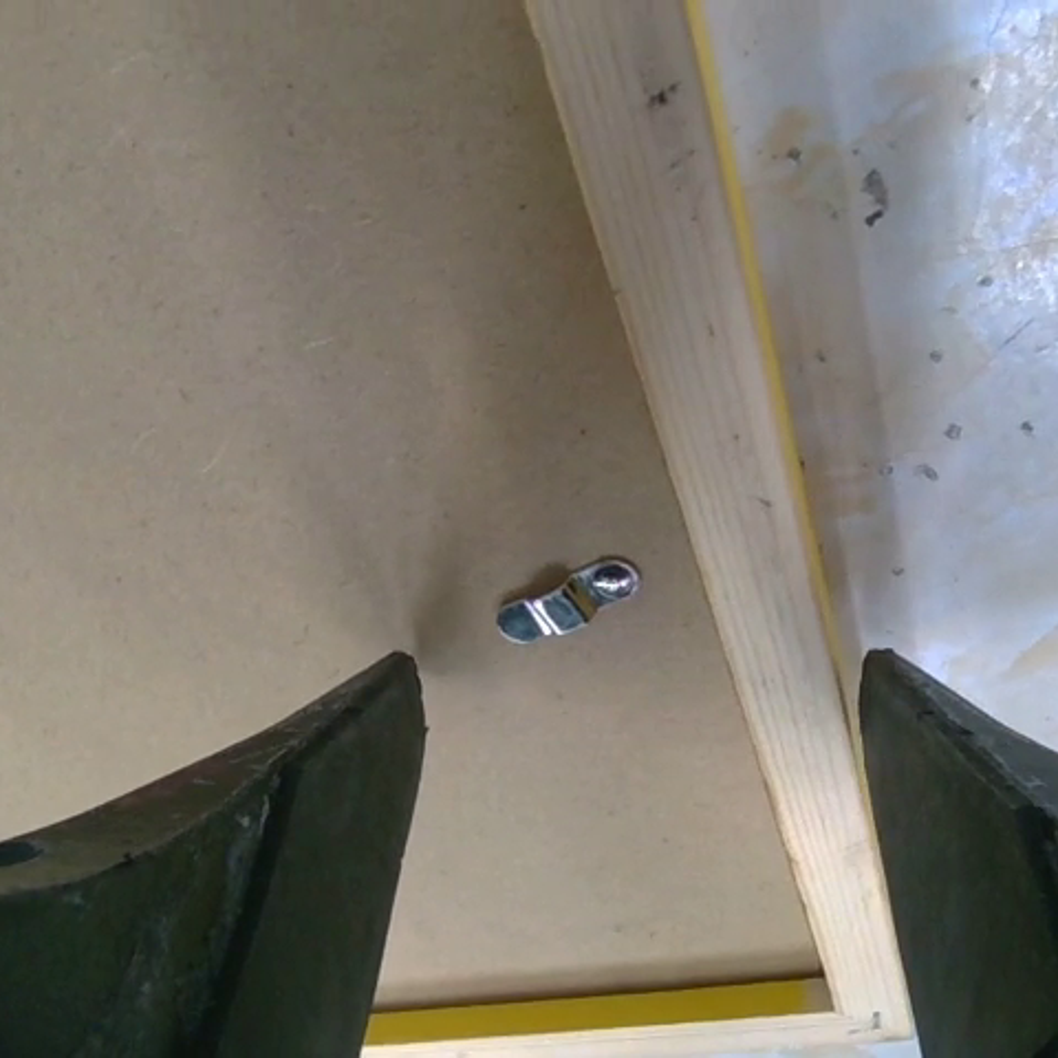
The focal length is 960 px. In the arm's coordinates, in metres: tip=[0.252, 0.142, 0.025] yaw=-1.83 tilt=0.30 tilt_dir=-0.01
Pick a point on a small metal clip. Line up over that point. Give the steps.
Small metal clip: pixel (545, 616)
Spot straight below the gripper: (646, 627)
Error right in the picture ≈ -0.016 m
Error up in the picture ≈ 0.002 m
Picture right, in the arm's axes = (cos(yaw), sin(yaw)) = (cos(-1.83), sin(-1.83)) = (-0.256, -0.967)
Picture up, in the arm's axes = (-sin(yaw), cos(yaw)) = (0.967, -0.256)
Move = error right × picture right + error up × picture up = -0.016 × (-0.256, -0.967) + 0.002 × (0.967, -0.256) = (0.006, 0.015) m
Target = tip + move = (0.252, 0.142) + (0.006, 0.015) = (0.258, 0.157) m
Length of the move = √(0.006² + 0.015²) = 0.016 m
Lined up before moving (within 0.02 m)? 0.016 < 0.02, so yes
